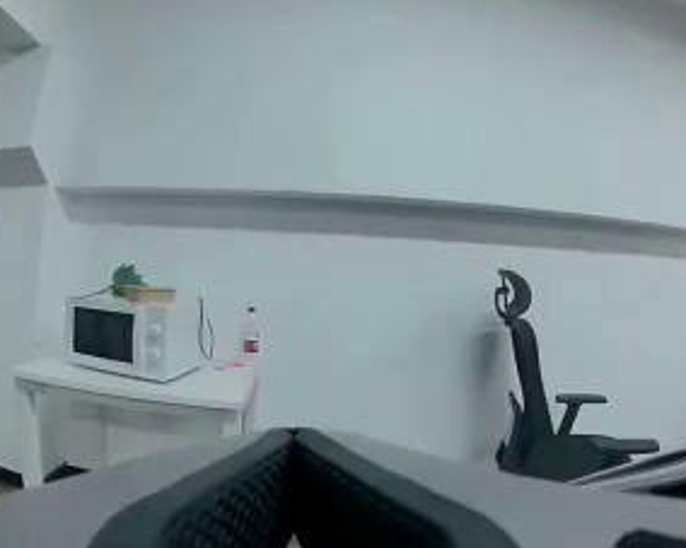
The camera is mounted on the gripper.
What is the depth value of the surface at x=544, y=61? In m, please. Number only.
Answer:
1.65
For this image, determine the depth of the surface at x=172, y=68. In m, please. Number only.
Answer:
1.42
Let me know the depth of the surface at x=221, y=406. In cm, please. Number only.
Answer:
99
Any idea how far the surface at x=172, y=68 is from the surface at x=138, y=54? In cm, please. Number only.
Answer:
22
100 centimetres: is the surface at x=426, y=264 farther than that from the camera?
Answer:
yes
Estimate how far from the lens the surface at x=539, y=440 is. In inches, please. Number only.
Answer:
47
